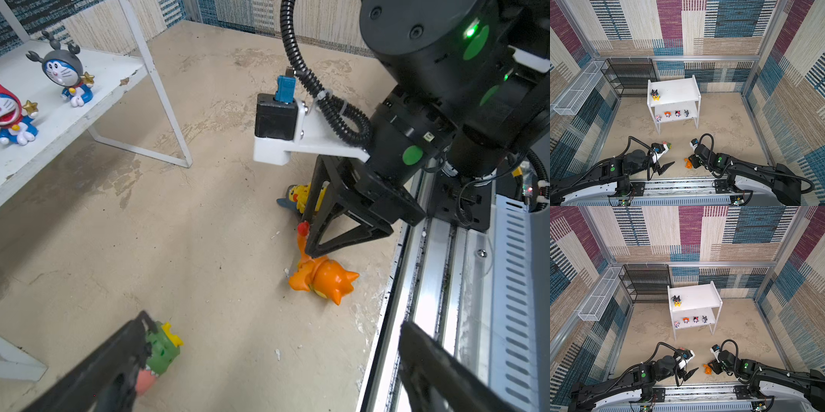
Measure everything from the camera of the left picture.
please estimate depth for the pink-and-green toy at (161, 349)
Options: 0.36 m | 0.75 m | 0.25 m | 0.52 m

0.25 m

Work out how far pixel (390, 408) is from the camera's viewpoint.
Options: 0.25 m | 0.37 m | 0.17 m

0.25 m

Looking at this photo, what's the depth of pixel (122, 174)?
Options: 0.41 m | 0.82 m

0.41 m

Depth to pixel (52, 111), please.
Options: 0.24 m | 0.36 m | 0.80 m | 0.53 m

0.24 m

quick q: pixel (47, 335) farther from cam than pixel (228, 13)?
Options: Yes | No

No

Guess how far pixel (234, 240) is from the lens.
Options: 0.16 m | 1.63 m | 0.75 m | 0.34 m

0.34 m

